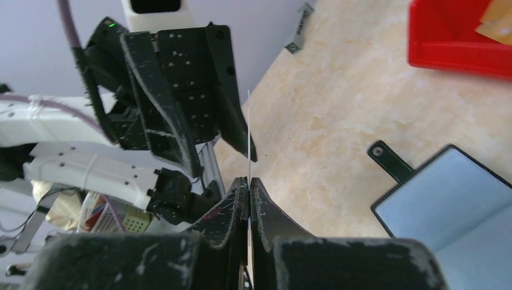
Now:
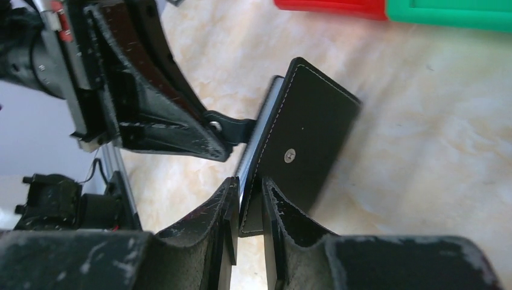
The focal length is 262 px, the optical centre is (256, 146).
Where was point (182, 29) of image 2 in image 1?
[296, 73]
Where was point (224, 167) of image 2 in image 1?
[336, 186]
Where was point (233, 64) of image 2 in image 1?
[351, 105]
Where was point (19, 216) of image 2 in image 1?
[149, 198]
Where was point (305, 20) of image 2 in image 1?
[432, 77]
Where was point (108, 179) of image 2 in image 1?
[206, 186]
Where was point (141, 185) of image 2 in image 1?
hidden
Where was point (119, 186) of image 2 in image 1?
[216, 194]
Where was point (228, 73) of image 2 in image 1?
[345, 111]
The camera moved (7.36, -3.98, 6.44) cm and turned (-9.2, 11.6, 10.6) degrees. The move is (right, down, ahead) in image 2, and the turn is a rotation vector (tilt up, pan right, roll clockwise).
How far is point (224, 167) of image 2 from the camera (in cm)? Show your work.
Match in image 1: (336, 186)
Lens distortion: small
Without the rotation = (336, 186) rotated by (9.2, -11.6, -10.6) degrees = (282, 133)
Parallax in x = 282 − 224 = 58 px
Pixels from centre = 282 − 256 = 26 px
Depth = (focal length × move right − pixels from centre × move ahead) / parallax = (262 × 7.36 − 26 × 6.44) / 58 = (1928.32 − 167.44) / 58 = 1760.88 / 58 = 30.4 cm
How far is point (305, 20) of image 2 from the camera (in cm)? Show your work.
Match in image 1: (432, 77)
Lens distortion: small
Without the rotation = (432, 77) rotated by (9.2, -11.6, -10.6) degrees = (354, 14)
Parallax in x = 354 − 305 = 49 px
Pixels from centre = 354 − 256 = 98 px
Depth = (focal length × move right − pixels from centre × move ahead) / parallax = (262 × 7.36 − 98 × 6.44) / 49 = (1928.32 − 631.12) / 49 = 1297.2 / 49 = 26.5 cm
